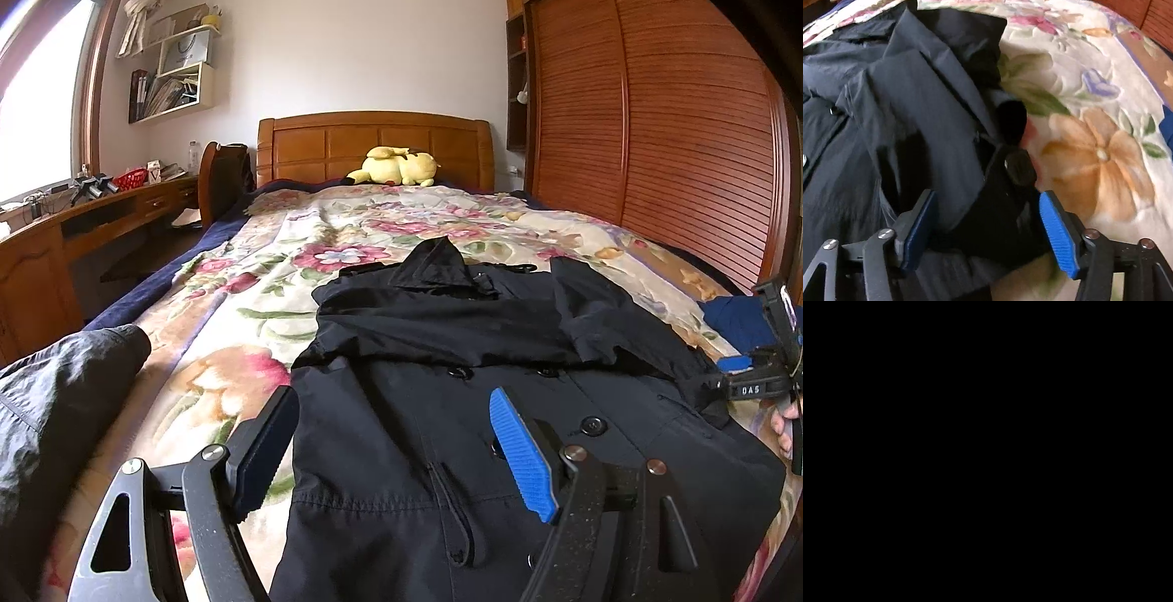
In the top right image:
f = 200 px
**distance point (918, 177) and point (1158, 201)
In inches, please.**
9.7 in

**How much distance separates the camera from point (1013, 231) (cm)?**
12.0 cm

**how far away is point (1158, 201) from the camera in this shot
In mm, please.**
165 mm

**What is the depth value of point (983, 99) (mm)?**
161 mm

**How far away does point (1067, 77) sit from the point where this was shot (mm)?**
281 mm

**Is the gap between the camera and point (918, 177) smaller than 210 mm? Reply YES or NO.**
YES

